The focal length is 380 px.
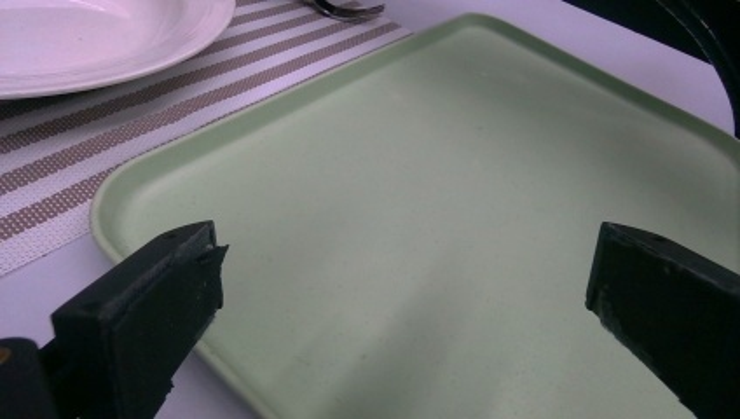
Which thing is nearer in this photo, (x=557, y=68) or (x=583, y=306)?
(x=583, y=306)

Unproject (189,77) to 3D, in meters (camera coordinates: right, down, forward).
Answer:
(-0.110, -0.080, 0.229)

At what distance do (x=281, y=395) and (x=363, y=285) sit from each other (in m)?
0.054

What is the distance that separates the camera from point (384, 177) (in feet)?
0.680

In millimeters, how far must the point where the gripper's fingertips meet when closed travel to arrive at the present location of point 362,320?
55

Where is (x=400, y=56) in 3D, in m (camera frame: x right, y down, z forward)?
(0.023, -0.118, 0.291)

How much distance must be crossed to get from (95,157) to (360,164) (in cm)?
12.8

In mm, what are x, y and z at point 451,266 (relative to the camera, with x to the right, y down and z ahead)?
(38, 27, 179)

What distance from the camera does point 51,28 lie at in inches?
8.70

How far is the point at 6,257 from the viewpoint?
5.49 inches

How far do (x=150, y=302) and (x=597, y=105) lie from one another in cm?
35.9

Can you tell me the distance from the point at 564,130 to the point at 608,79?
0.106m

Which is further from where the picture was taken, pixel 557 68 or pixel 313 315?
pixel 557 68

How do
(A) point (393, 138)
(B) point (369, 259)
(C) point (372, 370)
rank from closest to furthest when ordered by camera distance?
1. (C) point (372, 370)
2. (B) point (369, 259)
3. (A) point (393, 138)

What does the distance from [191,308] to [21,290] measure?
0.351 feet

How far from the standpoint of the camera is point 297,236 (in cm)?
17.1

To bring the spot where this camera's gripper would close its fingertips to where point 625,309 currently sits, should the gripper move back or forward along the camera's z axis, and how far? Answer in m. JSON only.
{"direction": "back", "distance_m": 0.035}

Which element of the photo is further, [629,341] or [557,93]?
[557,93]

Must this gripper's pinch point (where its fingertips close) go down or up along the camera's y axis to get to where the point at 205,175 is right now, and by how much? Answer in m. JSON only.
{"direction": "up", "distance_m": 0.024}

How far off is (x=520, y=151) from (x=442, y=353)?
0.157 m

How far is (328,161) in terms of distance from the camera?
206 millimetres

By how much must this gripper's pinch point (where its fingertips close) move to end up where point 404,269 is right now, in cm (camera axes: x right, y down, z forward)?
(0.6, 2.0, 5.9)

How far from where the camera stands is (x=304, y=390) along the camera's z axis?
0.131 meters

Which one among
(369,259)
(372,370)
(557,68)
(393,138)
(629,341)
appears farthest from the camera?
(557,68)

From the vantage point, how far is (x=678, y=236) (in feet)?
0.753

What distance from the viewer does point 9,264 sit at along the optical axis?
0.454 feet

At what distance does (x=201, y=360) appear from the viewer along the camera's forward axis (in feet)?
0.433
